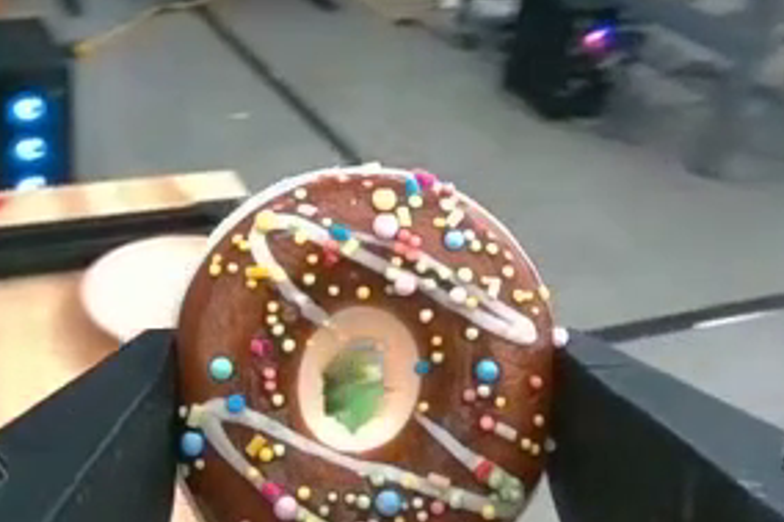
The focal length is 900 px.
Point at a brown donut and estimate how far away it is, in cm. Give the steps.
Location: (365, 454)
Endpoints: (180, 364), (550, 402)
Span in pixels = √((550 − 180)² + (402 − 364)²) = 372 px
Actual span ≈ 4.1 cm
Depth = focal length × actual span / span in pixels = 900 × 4.1 / 372 = 9.9 cm
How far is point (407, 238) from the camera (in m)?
0.099
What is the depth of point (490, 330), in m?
0.098
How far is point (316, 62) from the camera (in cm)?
409.0
